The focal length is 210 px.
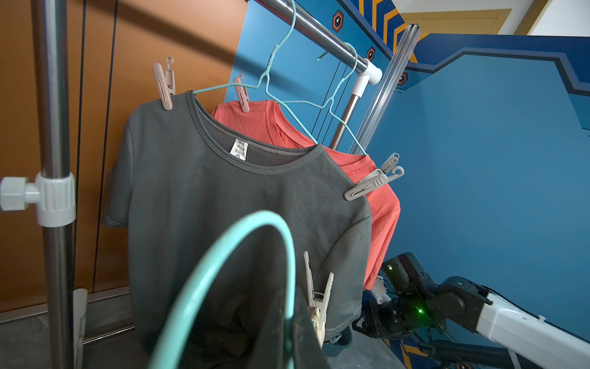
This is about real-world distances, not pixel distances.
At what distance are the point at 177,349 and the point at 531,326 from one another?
1.578 ft

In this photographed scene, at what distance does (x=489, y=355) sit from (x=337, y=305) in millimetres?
413

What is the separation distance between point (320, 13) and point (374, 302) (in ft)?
2.245

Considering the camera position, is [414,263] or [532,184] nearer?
[414,263]

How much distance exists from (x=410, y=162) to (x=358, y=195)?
565 millimetres

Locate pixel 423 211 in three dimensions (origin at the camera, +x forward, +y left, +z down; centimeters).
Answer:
(69.2, -45.3, 9.4)

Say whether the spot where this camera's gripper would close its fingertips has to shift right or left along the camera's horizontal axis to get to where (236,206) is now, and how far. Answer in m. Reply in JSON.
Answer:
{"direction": "left", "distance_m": 0.085}

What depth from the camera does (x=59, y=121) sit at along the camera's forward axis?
0.186 metres

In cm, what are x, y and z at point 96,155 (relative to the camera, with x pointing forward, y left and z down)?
(39.5, 36.8, -4.7)

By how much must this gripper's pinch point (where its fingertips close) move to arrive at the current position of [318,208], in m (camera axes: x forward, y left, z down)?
(0.208, -0.044, -0.013)

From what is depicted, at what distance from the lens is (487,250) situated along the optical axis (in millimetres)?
569

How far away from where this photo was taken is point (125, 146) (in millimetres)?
330

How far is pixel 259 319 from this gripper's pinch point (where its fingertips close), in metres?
0.364

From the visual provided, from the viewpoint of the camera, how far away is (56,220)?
0.694ft

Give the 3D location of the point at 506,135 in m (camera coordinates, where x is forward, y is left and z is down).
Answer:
(0.555, -0.587, -0.114)

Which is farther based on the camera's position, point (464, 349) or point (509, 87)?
point (509, 87)

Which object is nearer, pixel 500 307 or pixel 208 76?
pixel 500 307

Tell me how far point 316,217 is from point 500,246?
59.2cm

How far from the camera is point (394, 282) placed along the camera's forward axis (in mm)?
441

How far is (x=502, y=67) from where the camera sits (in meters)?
0.566

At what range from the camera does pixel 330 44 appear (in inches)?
12.13

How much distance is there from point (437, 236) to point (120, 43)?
2.967 ft

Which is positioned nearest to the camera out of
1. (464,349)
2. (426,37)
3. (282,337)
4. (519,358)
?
(282,337)

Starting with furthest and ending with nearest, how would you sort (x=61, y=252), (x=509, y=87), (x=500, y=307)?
(x=509, y=87) > (x=500, y=307) > (x=61, y=252)

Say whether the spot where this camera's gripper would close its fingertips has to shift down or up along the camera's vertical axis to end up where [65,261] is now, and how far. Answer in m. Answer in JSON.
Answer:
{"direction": "down", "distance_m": 0.037}

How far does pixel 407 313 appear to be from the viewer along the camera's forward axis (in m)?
0.422

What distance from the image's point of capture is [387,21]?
0.669 m
